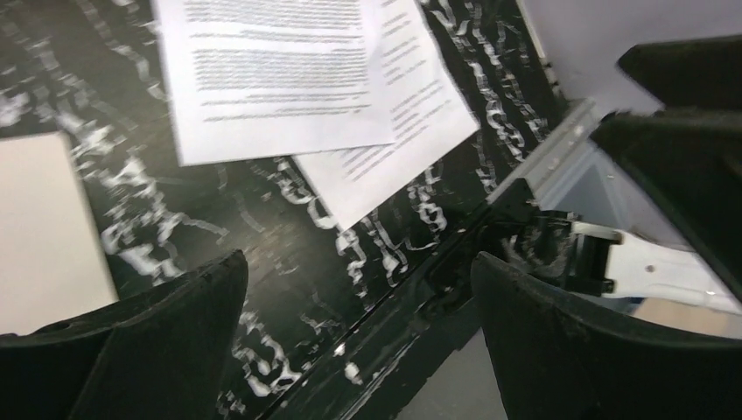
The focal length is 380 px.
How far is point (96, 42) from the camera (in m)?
0.280
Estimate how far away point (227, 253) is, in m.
0.332
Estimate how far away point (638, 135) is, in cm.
12.6
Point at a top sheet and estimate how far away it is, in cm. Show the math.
Position in the image: (271, 61)
Edges: (167, 83), (379, 60)
Span in the image = √((379 − 167)² + (83 − 60)²) = 213 px
Real span ≈ 20.2 cm
Depth = focal length × real span ÷ span in the image = 380 × 20.2 ÷ 213 = 36.0 cm
